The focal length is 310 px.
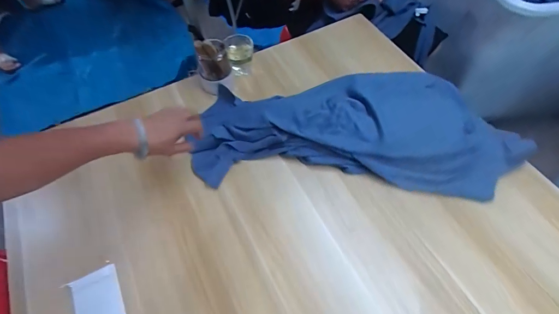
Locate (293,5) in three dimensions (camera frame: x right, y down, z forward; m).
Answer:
(0.048, -0.527, 1.070)

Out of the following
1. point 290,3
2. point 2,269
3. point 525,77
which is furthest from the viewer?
point 525,77

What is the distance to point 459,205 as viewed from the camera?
60.1 centimetres

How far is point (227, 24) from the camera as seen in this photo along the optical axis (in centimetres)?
212.5

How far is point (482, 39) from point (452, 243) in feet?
2.91

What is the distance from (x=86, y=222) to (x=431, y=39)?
3.875 feet

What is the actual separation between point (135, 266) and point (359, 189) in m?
0.46

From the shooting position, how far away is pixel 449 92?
0.71 meters

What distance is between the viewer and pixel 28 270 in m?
0.53

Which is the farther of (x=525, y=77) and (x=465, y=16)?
(x=525, y=77)

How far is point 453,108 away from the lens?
0.67m

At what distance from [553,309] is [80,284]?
797 millimetres

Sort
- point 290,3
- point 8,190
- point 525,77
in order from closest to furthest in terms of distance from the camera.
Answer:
point 8,190 → point 290,3 → point 525,77

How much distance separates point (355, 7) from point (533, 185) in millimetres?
700

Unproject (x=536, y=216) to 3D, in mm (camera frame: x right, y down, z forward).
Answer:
(475, 109, 570)

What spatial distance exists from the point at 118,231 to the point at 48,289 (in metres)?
0.14

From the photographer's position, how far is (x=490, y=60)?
1.19m

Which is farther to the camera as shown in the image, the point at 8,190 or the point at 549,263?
the point at 549,263

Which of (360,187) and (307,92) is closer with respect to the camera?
(360,187)

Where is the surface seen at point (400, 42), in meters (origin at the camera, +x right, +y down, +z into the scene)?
(0.446, -0.422, 1.133)

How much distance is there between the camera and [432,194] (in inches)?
24.13

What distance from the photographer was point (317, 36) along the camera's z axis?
2.861 ft

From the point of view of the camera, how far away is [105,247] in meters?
0.56
